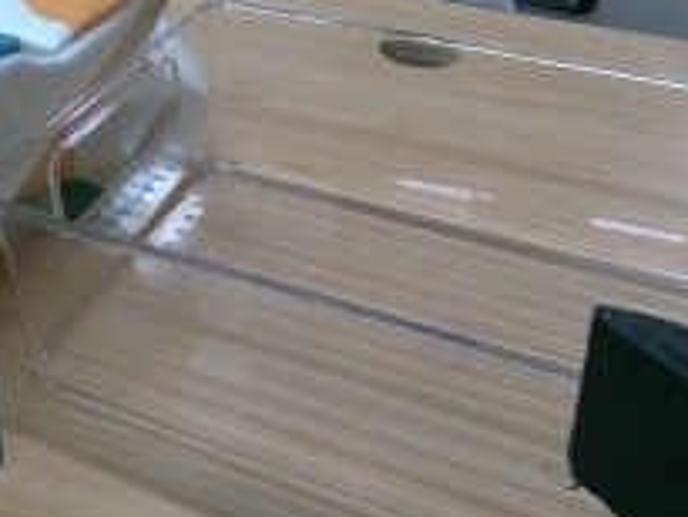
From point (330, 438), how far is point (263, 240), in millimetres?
104 mm
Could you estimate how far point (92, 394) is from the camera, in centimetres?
Estimated at 23.1 cm.
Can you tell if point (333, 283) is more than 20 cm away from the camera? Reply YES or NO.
YES
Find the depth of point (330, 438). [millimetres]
It's about 231 mm away.
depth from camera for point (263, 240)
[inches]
Point (263, 240) sits about 12.1 in away.
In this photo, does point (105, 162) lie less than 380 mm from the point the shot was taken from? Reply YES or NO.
YES
